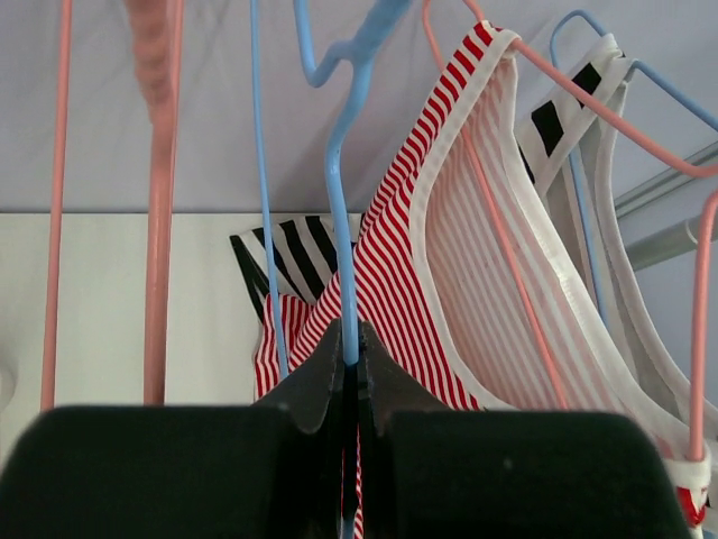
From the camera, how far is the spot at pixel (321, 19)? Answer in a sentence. The spot at pixel (321, 19) appears at a camera distance of 0.307 metres.
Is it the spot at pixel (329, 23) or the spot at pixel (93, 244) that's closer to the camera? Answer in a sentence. Comparing how far the spot at pixel (329, 23) and the spot at pixel (93, 244) are from the camera, the nearer is the spot at pixel (329, 23).
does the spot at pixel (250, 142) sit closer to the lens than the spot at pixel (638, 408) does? No
